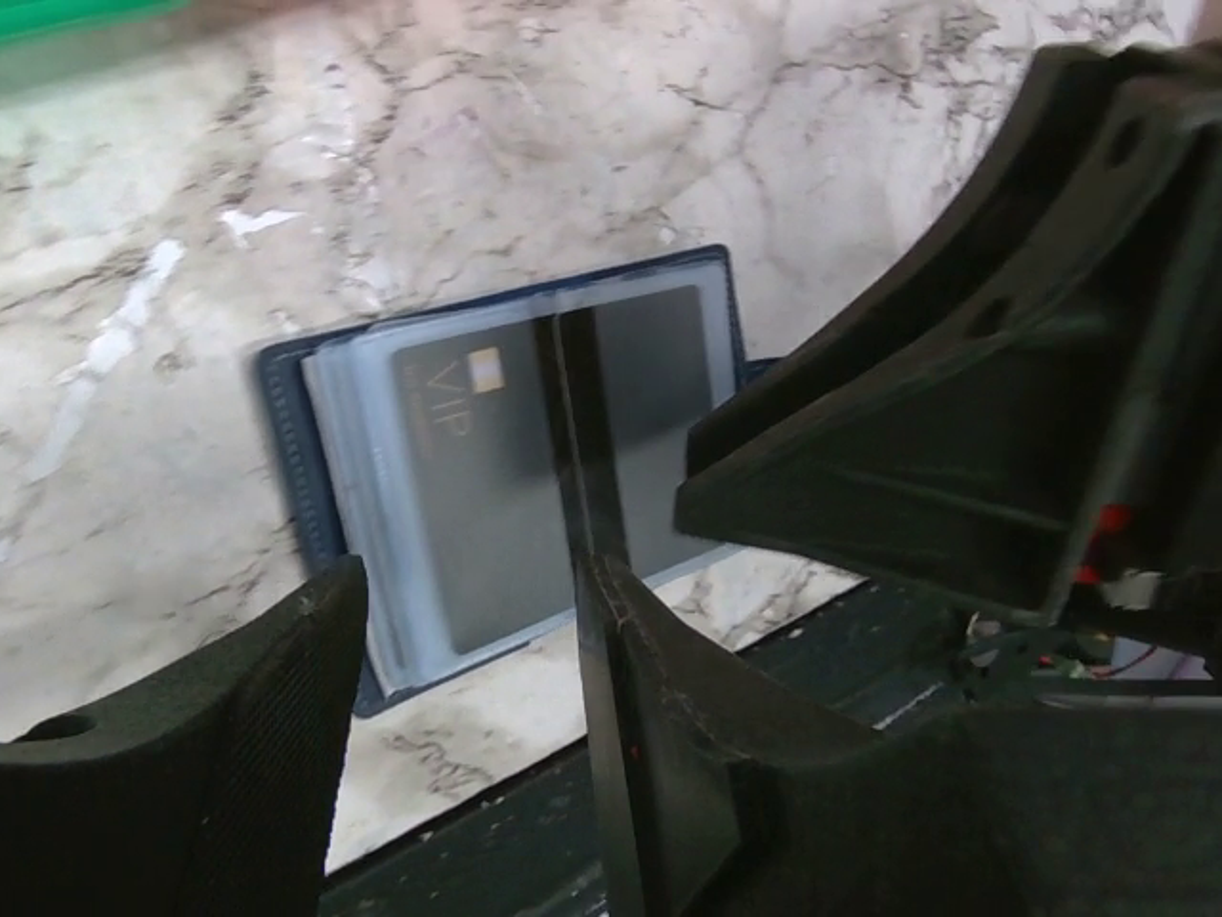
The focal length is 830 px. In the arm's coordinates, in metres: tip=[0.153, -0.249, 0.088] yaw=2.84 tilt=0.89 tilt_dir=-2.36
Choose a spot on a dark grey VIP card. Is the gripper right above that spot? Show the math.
Dark grey VIP card: at (466, 377)
Where the gripper would land: (339, 514)
Gap right in the image ≈ 0.035 m
Gap up in the image ≈ 0.034 m
Image right, in the arm's axes = (cos(yaw), sin(yaw)) = (cos(2.84), sin(2.84)) = (-0.955, 0.297)
Image up, in the arm's axes = (-sin(yaw), cos(yaw)) = (-0.297, -0.955)
Move = gap right * image right + gap up * image up = 0.035 * (-0.955, 0.297) + 0.034 * (-0.297, -0.955) = (-0.044, -0.022) m
Goal = tip + move = (0.153, -0.249) + (-0.044, -0.022) = (0.109, -0.271) m
Distance to move = sqrt((-0.044)^2 + (-0.022)^2) = 0.049 m
Lined up (within 0.02 m)? 0.049 >= 0.02, so no
